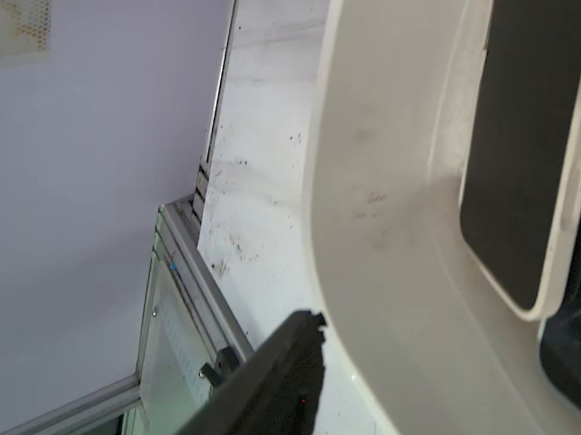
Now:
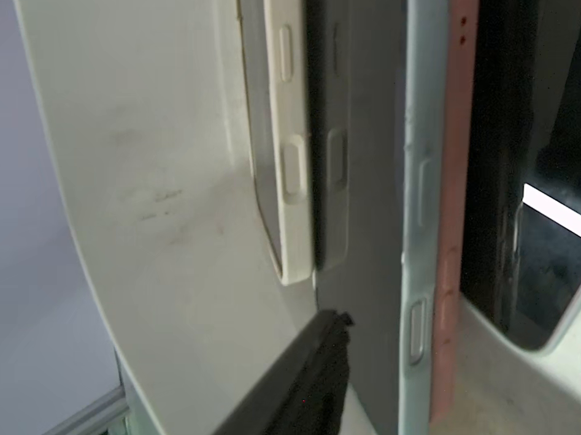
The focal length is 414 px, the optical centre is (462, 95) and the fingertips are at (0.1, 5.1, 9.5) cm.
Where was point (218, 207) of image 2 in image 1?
[412, 218]
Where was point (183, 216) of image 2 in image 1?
[385, 221]
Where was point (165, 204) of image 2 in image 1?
[374, 207]
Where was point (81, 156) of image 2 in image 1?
[332, 147]
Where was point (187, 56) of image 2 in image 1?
[427, 71]
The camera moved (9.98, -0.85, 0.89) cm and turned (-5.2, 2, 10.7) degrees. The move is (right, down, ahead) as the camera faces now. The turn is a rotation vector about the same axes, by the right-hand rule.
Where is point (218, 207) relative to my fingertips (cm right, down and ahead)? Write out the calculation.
In image 1: (412, 218)
Lens distortion: small
Without the rotation = (412, 218) rotated by (5.2, -2, -10.7) degrees = (419, 187)
Disparity in x = 419 - 218 = 201 px
Pixels from centre = 419 - 462 = -43 px
Depth = (focal length · move right - pixels from centre · move ahead) / disparity = (414 · 9.98 - (-43) · 0.89) / 201 = (4131.72 - (-38.27)) / 201 = 4169.99 / 201 = 20.7 cm
Right of the camera ≈ -12.2 cm
Down from the camera ≈ 5.2 cm
Offset = (right, down, depth) - fingertips = (-12.2, 5.2, 20.7) - (0.1, 5.1, 9.5) = (-12.3, 0.1, 11.2) cm
Is that point where the fingertips would close? no
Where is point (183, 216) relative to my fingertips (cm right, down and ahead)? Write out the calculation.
In image 1: (385, 221)
Lens distortion: small
Without the rotation = (385, 221) rotated by (5.2, -2, -10.7) degrees = (393, 195)
Disparity in x = 393 - 183 = 210 px
Pixels from centre = 393 - 462 = -69 px
Depth = (focal length · move right - pixels from centre · move ahead) / disparity = (414 · 9.98 - (-69) · 0.89) / 210 = (4131.72 - (-61.41)) / 210 = 4193.13 / 210 = 20.0 cm
Right of the camera ≈ -13.5 cm
Down from the camera ≈ 5.5 cm
Offset = (right, down, depth) - fingertips = (-13.5, 5.5, 20.0) - (0.1, 5.1, 9.5) = (-13.6, 0.4, 10.5) cm
Is that point where the fingertips would close? no
